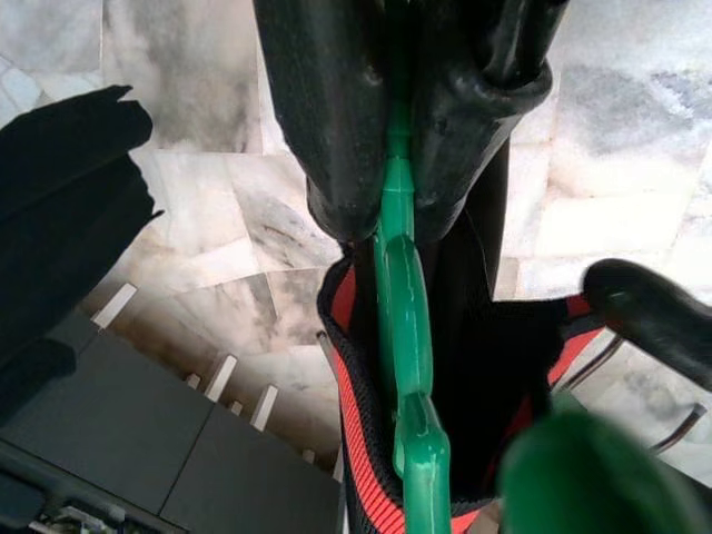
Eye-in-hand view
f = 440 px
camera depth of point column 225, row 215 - 105.2 cm
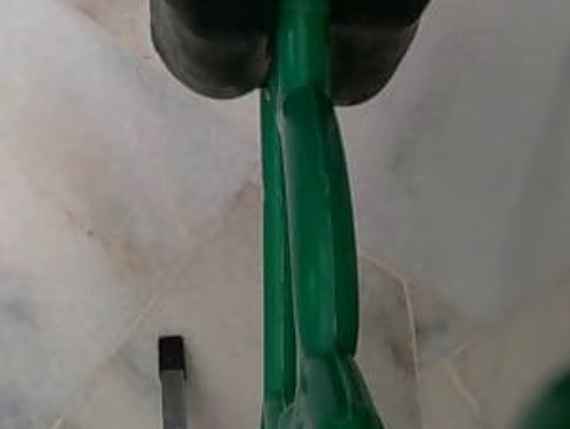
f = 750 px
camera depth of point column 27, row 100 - 60.4 cm
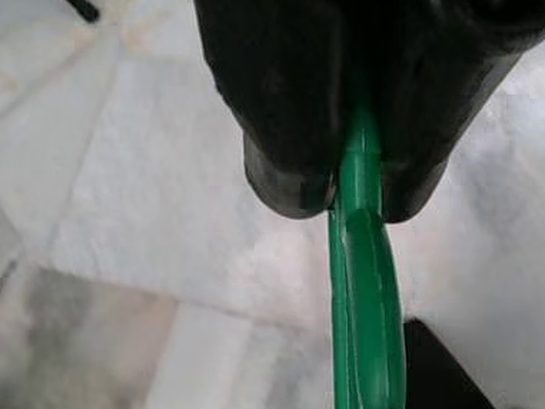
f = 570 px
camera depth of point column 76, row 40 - 83.2 cm
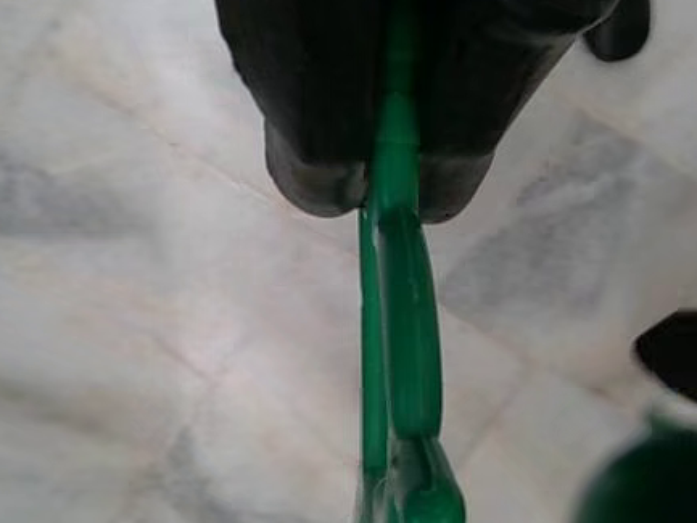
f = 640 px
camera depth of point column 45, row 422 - 66.5 cm
